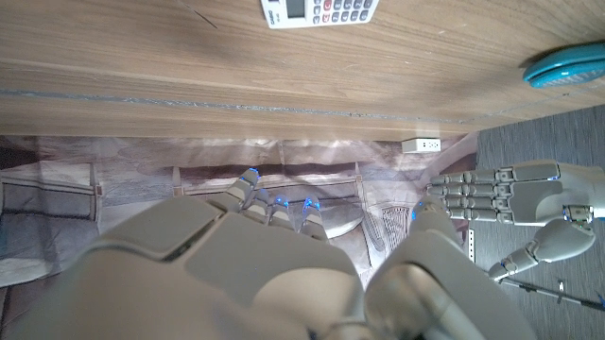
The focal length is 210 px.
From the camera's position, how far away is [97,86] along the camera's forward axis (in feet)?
0.85

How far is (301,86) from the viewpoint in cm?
30.2

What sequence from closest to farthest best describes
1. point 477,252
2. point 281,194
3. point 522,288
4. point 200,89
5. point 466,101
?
point 200,89
point 466,101
point 281,194
point 522,288
point 477,252

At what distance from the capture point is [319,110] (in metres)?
0.41

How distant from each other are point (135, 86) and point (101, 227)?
1.337ft

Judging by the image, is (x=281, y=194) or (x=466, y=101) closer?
(x=466, y=101)

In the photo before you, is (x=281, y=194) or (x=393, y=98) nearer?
(x=393, y=98)

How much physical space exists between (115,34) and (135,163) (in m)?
0.43

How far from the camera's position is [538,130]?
1462 mm

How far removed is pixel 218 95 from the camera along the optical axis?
315 mm

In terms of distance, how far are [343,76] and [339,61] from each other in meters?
0.04

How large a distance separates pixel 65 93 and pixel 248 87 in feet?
0.76

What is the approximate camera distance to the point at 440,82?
32.2 cm

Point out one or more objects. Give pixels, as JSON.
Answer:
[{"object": "calculator", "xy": [320, 12]}]

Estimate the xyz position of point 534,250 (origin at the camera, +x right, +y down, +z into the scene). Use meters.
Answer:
(0.329, 0.097, 0.305)

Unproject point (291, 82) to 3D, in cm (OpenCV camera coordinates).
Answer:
(-2.0, -11.9, 28.8)

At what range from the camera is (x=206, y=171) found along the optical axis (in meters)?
0.55

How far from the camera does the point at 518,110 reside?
0.51 metres
